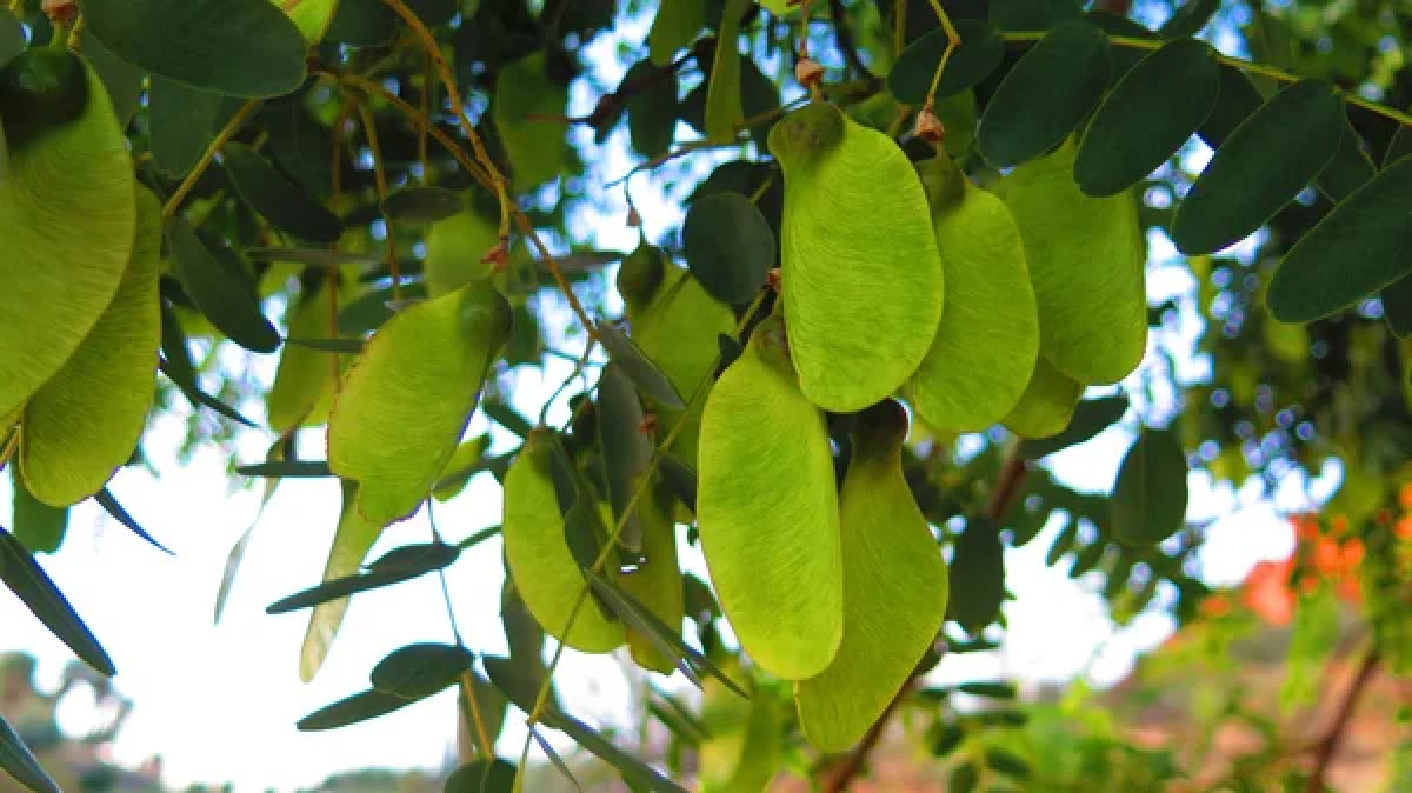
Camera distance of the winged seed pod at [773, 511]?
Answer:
35.5cm
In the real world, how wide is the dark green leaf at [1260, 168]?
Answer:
1.6cm
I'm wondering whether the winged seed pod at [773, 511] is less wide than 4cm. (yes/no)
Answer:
yes
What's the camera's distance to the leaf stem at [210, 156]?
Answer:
42.2cm
